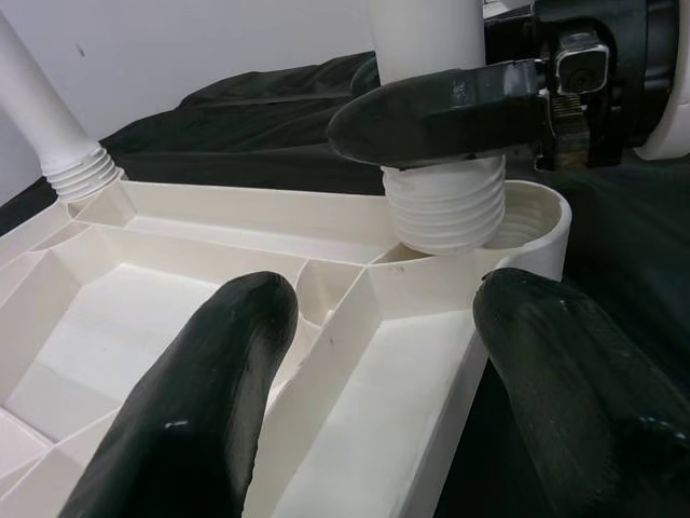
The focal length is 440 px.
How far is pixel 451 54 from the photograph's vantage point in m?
0.116

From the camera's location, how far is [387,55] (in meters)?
0.121

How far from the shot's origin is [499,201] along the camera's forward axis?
14.9cm

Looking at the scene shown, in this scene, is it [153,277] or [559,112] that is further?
[153,277]

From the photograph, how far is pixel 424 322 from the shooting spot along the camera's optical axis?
0.186m

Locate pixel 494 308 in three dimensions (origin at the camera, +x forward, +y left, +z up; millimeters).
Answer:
(87, -29, -10)

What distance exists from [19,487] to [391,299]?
14.9cm

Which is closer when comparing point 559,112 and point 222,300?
point 222,300

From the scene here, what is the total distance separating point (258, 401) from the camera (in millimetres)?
74

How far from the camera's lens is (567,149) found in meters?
0.123

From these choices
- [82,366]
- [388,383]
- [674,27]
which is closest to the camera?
[674,27]

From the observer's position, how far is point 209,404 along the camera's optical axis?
0.059 metres

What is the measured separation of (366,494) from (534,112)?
0.123 meters

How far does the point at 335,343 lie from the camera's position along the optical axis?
0.564 feet

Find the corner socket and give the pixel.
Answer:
(534,216)

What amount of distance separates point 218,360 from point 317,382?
3.95 inches

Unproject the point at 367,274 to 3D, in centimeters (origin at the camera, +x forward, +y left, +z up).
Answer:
(18.6, -0.8, -0.7)

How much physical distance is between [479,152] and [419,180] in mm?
23
